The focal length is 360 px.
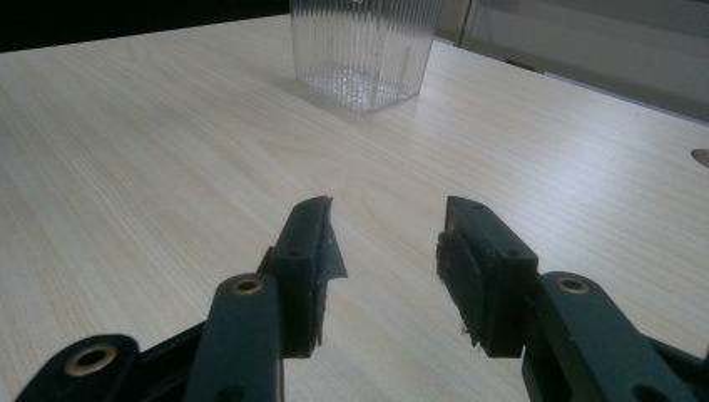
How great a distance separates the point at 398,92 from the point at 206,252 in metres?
0.224

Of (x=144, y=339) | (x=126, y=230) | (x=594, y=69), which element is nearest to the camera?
(x=144, y=339)

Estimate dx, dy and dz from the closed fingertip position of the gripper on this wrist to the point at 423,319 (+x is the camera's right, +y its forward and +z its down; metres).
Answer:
(0.023, 0.053, 0.047)

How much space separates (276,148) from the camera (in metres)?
0.261

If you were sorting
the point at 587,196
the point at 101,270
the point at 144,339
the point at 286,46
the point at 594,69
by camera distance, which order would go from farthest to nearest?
the point at 594,69, the point at 286,46, the point at 587,196, the point at 101,270, the point at 144,339

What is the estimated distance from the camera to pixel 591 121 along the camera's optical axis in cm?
35.0

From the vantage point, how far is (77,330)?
0.477 ft

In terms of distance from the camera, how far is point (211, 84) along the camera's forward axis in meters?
0.332

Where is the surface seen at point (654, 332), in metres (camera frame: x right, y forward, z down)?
(0.143, 0.171, 0.063)

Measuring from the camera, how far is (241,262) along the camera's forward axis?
0.180 meters

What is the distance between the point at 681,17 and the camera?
1171 mm

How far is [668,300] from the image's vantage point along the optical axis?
0.187 meters

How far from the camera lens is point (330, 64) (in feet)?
1.030

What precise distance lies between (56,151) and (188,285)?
0.152 metres

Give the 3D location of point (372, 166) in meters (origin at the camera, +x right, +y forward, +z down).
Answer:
(0.013, 0.254, -0.024)

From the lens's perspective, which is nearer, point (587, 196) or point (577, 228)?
point (577, 228)

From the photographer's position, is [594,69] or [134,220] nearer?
[134,220]

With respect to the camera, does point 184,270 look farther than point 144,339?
Yes

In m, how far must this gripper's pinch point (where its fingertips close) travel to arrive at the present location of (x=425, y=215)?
0.113

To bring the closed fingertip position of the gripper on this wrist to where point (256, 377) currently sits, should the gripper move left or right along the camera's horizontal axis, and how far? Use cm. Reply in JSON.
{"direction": "left", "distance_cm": 2.2}

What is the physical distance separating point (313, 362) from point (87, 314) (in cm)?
9.7

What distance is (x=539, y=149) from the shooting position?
0.296 meters

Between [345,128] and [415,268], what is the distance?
0.476ft

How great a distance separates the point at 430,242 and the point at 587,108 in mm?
292

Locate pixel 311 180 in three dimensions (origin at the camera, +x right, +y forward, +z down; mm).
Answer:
(-27, 237, -13)

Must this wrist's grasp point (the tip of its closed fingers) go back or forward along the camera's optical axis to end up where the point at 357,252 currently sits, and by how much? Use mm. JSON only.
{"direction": "forward", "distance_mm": 80}

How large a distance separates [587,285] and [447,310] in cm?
10.8
